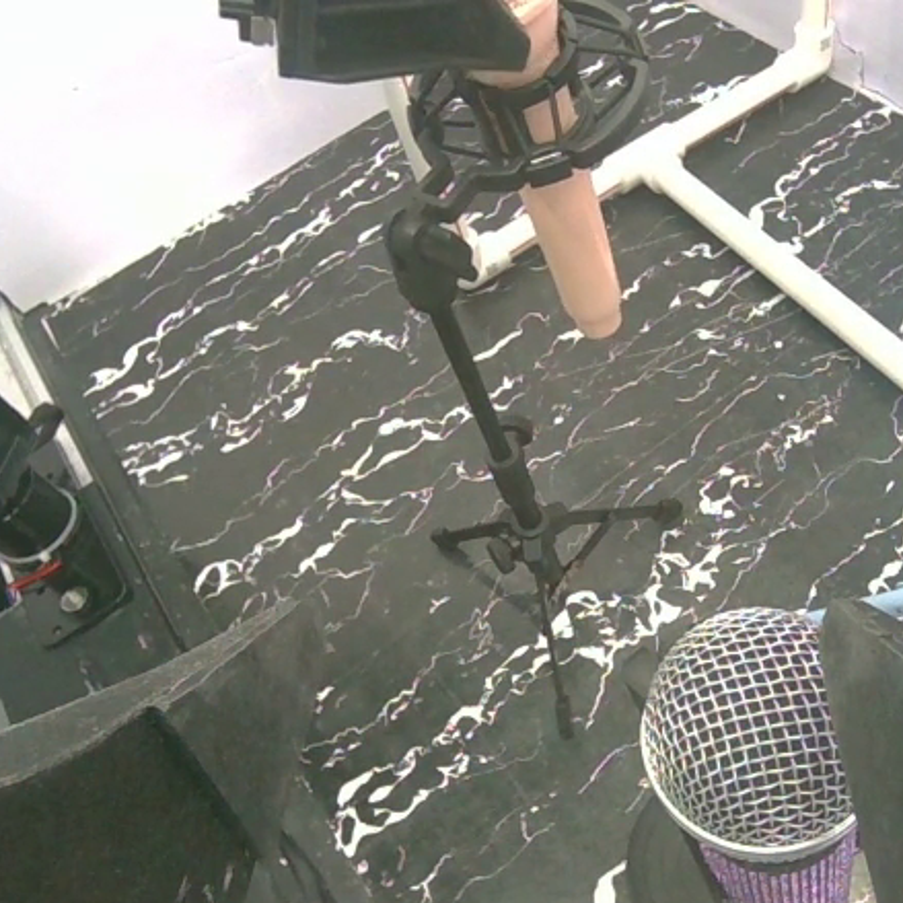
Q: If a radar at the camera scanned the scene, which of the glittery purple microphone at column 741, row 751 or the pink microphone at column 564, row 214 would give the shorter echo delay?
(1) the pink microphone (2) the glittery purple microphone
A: (2) the glittery purple microphone
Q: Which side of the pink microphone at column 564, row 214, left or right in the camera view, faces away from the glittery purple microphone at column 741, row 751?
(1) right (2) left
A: (2) left
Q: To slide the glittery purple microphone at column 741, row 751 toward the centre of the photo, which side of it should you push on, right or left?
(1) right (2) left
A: (1) right
